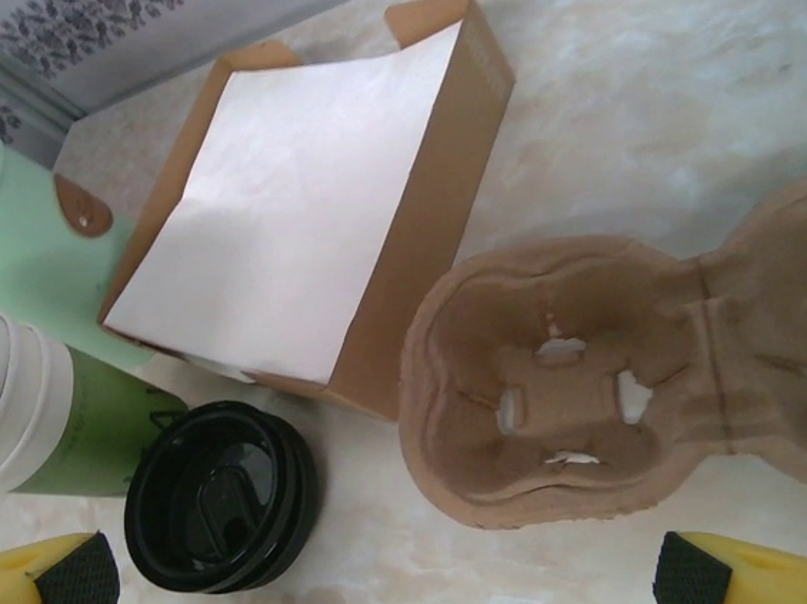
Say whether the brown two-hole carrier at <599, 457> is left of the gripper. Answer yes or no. no
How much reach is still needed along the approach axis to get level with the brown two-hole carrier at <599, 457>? 11.0cm
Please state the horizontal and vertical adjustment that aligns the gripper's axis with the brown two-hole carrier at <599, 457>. 8.4cm to the right / 6.1cm down
